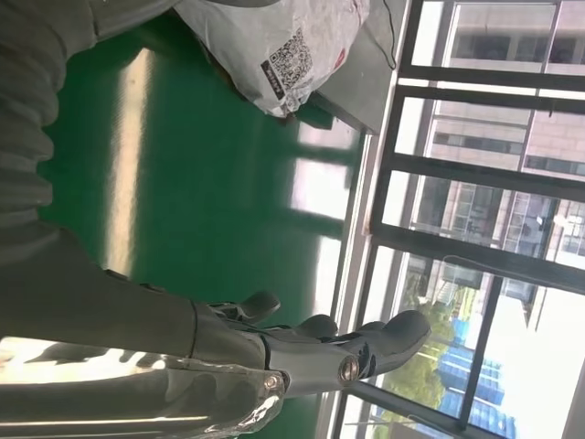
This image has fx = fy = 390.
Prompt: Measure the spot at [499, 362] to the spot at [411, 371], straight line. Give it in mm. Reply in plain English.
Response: The Euclidean distance from the spot at [499, 362] to the spot at [411, 371] measures 660 millimeters.

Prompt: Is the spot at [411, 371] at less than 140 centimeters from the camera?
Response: no

